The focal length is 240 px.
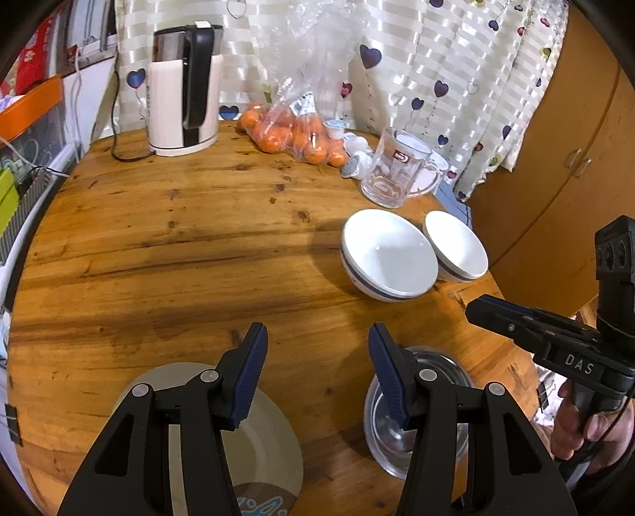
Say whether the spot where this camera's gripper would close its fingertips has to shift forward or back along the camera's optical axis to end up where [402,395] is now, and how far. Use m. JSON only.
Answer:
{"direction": "back", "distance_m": 0.063}

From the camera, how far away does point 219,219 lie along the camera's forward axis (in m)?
0.288

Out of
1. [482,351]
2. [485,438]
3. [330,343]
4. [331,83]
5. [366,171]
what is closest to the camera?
[485,438]

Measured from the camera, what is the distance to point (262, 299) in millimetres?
240

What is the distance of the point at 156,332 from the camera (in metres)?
0.188

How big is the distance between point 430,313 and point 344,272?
123mm

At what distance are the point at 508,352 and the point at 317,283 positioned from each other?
31.9 centimetres

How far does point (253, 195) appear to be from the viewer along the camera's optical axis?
329mm

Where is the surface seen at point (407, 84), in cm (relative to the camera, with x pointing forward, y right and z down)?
(52.1, 26.4, -52.1)

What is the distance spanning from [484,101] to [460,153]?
25.5 centimetres

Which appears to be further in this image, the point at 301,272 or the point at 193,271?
the point at 301,272

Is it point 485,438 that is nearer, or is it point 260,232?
point 485,438

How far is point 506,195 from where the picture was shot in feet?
2.494

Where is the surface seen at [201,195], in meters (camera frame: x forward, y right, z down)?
(0.304, -0.160, -0.098)

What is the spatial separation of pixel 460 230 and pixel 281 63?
15.67 inches

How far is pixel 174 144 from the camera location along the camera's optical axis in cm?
33.1

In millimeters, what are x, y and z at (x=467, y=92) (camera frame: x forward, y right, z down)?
(572, 540, -615)

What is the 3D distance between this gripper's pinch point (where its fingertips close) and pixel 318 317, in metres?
0.114

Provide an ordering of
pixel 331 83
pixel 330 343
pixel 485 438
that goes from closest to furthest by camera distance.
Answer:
pixel 485 438 < pixel 330 343 < pixel 331 83

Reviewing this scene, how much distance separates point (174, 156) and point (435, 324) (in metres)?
0.489

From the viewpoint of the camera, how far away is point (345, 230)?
23.7 centimetres

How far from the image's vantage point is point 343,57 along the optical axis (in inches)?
17.20

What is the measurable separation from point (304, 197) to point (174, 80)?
29.0 centimetres

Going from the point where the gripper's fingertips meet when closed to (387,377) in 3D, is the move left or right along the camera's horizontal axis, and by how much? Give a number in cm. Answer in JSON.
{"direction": "right", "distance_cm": 2.7}

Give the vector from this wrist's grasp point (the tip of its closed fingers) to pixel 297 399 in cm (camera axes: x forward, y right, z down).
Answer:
(6.0, -1.6, 8.2)

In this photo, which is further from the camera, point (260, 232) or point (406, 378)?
point (260, 232)

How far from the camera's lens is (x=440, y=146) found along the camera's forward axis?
31.61 inches
